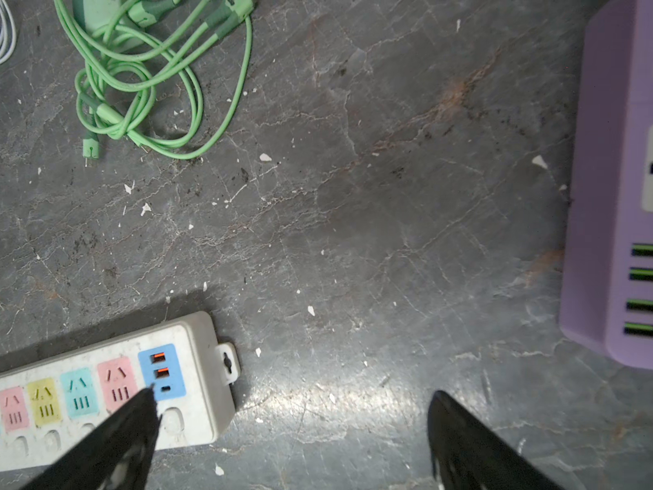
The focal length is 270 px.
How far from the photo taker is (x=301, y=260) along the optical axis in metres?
0.188

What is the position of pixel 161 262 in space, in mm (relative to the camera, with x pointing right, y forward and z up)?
(-135, 208, -13)

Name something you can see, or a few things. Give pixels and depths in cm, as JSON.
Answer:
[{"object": "purple power strip", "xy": [614, 212], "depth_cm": 13.4}, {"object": "white power strip", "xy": [80, 398], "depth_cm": 19.0}]

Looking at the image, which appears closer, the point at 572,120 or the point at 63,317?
the point at 572,120

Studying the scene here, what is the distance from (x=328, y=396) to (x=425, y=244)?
0.371 ft

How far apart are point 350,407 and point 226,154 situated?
18.7 centimetres

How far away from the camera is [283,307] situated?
191 millimetres

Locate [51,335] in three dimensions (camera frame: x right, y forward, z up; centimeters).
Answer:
(-26.5, 23.3, -8.2)

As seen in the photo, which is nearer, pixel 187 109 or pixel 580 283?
pixel 580 283

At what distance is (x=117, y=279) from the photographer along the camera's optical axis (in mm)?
216

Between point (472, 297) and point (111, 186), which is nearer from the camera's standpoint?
point (472, 297)

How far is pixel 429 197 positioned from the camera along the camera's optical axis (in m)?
0.173

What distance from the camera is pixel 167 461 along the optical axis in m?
0.213

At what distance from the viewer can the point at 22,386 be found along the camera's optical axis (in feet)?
0.663

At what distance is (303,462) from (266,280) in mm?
122

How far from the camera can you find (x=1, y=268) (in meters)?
0.244

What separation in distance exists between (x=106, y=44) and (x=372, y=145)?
20.2cm

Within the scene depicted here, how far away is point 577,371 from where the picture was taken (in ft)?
0.535
